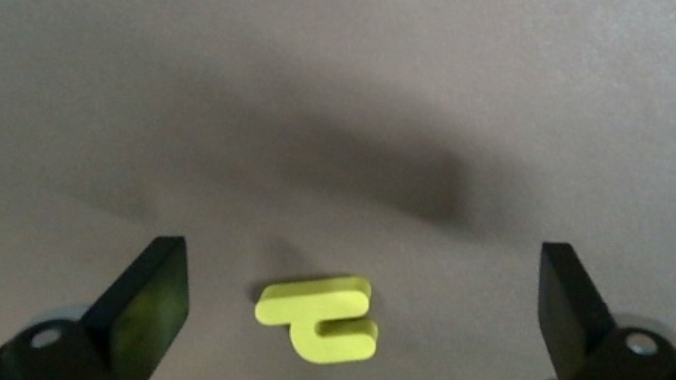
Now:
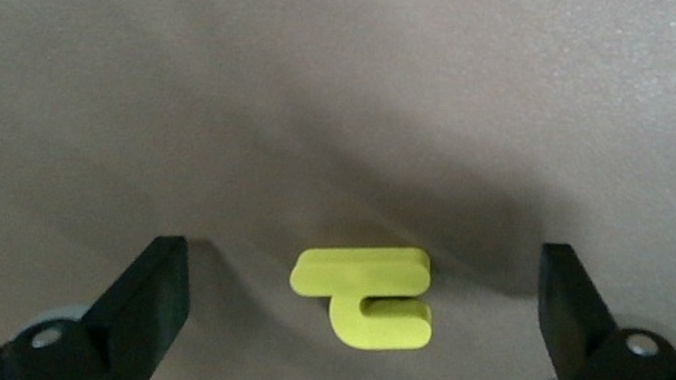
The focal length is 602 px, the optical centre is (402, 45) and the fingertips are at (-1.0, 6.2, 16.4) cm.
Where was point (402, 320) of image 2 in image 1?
[352, 337]
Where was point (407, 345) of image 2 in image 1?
[357, 357]
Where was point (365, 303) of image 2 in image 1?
[320, 325]
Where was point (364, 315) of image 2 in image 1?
[319, 336]
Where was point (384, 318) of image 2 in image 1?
[336, 337]
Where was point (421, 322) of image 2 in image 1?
[368, 338]
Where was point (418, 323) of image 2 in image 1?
[365, 339]
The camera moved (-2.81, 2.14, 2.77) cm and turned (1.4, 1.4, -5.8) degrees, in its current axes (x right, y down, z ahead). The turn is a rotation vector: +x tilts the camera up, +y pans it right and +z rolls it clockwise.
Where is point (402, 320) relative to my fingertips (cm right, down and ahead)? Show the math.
Match in image 1: (352, 337)
Lens distortion: small
Without the rotation = (352, 337) rotated by (-1.4, -1.4, 5.8) degrees = (306, 349)
Parallax in x = 306 - 402 = -96 px
Pixels from centre = 306 - 402 = -96 px
Depth = (focal length × move right - pixels from centre × move ahead) / parallax = (602 × (-2.81) - (-96) × 2.77) / (-96) = (-1691.62 - (-265.92)) / (-96) = -1425.7 / (-96) = 14.9 cm
Right of the camera = (x - centre x) × depth / focal length = (402 - 402) × 14.9 / 602 = 0.0 cm
Down from the camera = (y - centre y) × depth / focal length = (320 - 45) × 14.9 / 602 = 6.8 cm
Offset = (right, down, depth) - fingertips = (0.0, 6.8, 14.9) - (-1.0, 6.2, 16.4) = (1.0, 0.6, -1.5) cm
Would the fingertips close on that exact spot? yes
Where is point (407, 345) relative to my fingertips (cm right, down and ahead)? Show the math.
Match in image 1: (357, 357)
Lens distortion: small
Without the rotation = (357, 357) rotated by (-1.4, -1.4, 5.8) degrees = (309, 370)
Parallax in x = 309 - 407 = -98 px
Pixels from centre = 309 - 402 = -93 px
Depth = (focal length × move right - pixels from centre × move ahead) / parallax = (602 × (-2.81) - (-93) × 2.77) / (-98) = (-1691.62 - (-257.61)) / (-98) = -1434.01 / (-98) = 14.6 cm
Right of the camera = (x - centre x) × depth / focal length = (407 - 402) × 14.6 / 602 = 0.1 cm
Down from the camera = (y - centre y) × depth / focal length = (345 - 45) × 14.6 / 602 = 7.3 cm
Offset = (right, down, depth) - fingertips = (0.1, 7.3, 14.6) - (-1.0, 6.2, 16.4) = (1.1, 1.1, -1.8) cm
Would the fingertips close on that exact spot? yes
